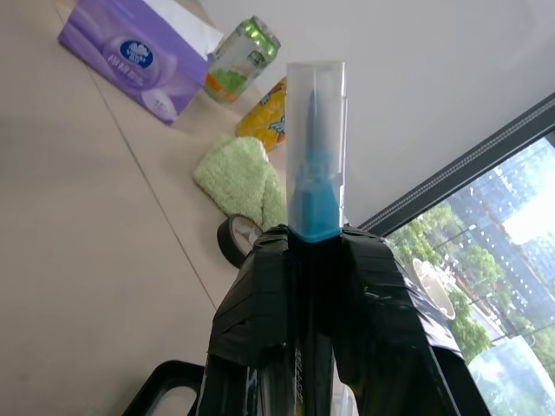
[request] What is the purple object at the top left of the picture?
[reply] A pack of tissues
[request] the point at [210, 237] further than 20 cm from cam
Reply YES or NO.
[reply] YES
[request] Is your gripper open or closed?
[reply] Closed on an object
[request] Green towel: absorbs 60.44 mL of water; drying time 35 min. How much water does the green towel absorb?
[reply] 60.44 mL
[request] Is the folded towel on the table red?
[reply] No, the towel is light green.
